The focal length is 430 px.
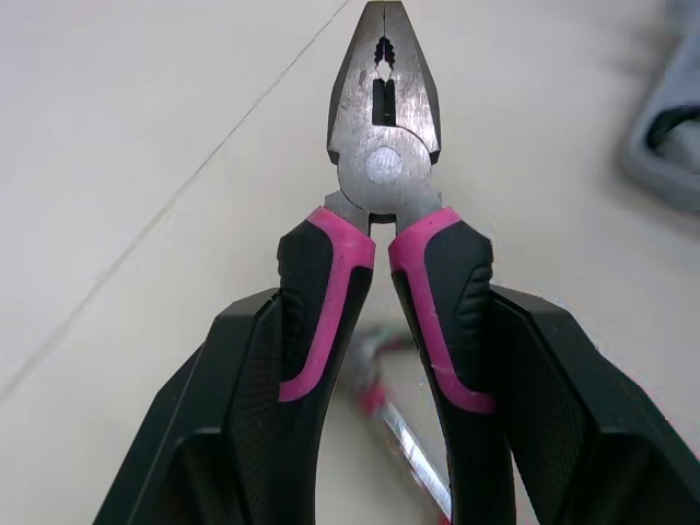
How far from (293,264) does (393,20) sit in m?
0.07

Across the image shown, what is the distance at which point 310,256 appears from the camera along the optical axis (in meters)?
0.09

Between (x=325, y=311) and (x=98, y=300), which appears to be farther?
(x=98, y=300)

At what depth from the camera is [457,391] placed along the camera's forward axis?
7.7 centimetres

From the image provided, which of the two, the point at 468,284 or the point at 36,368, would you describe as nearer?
the point at 468,284

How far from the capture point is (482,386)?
0.251ft

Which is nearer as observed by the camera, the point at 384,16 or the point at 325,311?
the point at 325,311

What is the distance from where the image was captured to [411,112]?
0.350ft

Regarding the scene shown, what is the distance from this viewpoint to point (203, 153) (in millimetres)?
270

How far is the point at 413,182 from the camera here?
104mm

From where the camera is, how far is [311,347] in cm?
8.3

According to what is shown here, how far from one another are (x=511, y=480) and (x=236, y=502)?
4.8 cm

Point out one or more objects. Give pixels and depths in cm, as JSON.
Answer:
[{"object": "pliers", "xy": [383, 111], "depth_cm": 11.2}]

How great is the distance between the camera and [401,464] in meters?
0.18

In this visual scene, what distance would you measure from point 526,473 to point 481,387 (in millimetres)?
16

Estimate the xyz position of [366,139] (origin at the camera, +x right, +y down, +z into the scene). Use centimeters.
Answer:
(0.6, -3.3, 10.8)

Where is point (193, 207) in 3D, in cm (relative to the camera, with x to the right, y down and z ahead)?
(-8.9, -3.6, 25.4)

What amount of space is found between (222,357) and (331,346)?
23 millimetres
